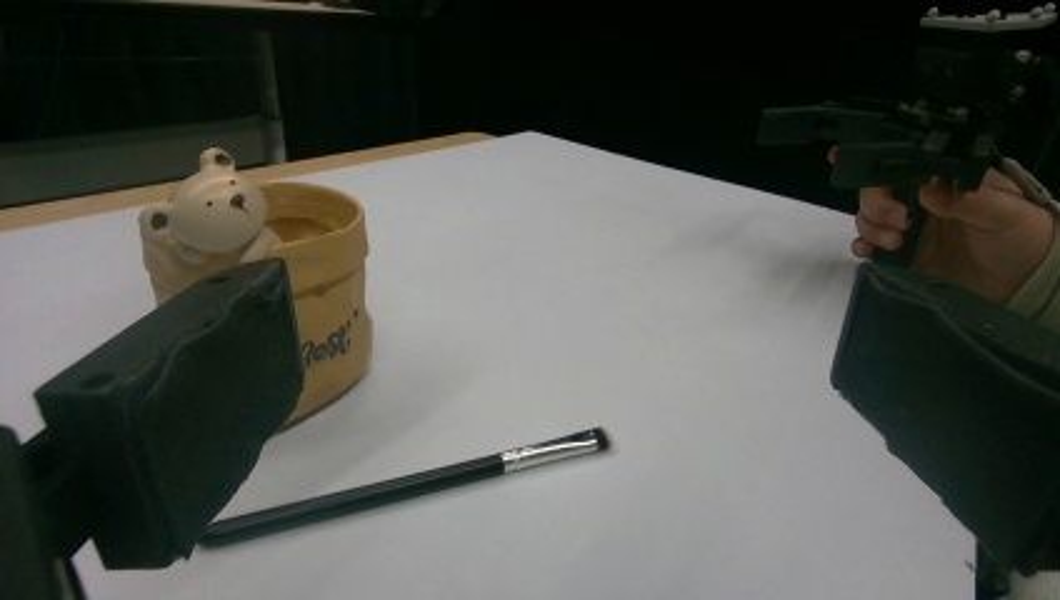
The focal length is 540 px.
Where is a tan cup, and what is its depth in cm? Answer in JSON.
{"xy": [313, 221], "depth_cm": 24.1}
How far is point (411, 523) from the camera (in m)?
0.183
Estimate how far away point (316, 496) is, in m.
0.188
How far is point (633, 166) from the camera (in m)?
0.626
